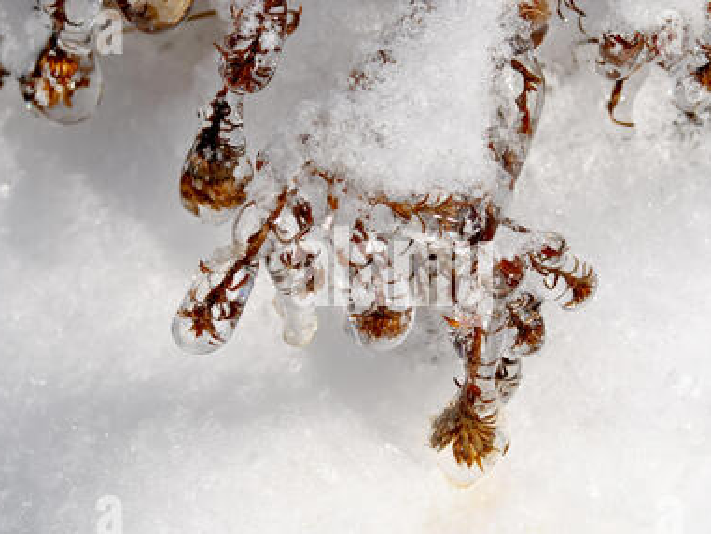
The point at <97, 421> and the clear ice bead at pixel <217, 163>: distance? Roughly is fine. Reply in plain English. Looks like 5 centimetres.
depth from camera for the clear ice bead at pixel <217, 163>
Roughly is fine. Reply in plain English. Its depth is about 22 centimetres.
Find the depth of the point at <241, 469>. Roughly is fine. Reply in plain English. The camera is 23 centimetres from the point at <241, 469>.
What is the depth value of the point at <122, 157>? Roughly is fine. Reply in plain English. It's roughly 23 centimetres from the lens.
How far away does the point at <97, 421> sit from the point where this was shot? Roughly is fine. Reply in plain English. About 23 centimetres.
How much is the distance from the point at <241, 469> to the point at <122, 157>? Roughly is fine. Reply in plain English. Looks like 6 centimetres.
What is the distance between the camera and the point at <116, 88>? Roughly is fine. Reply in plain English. It's about 23 centimetres away.
